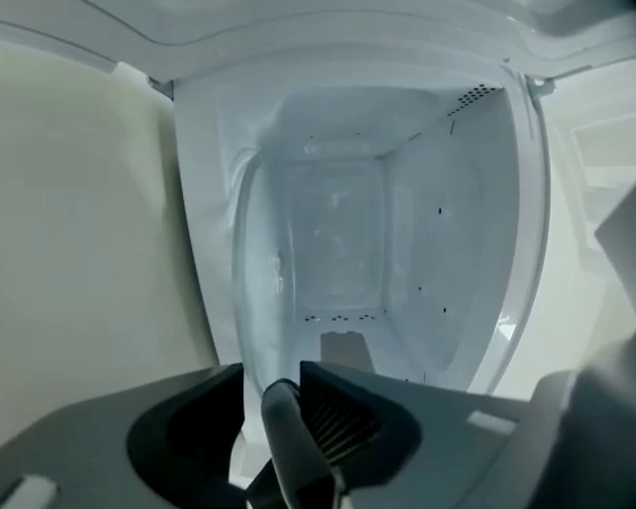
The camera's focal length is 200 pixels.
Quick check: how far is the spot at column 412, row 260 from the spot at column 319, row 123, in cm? 22.5 centimeters
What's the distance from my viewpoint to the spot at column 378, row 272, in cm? 37.6 centimeters
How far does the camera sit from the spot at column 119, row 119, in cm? 6.1 centimeters
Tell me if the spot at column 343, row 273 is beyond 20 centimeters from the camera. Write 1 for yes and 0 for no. 1
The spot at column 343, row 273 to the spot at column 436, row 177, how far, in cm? 22.6 centimeters
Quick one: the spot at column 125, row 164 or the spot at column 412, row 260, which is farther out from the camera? The spot at column 412, row 260
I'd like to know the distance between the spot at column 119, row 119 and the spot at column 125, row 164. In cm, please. 2.6 centimeters
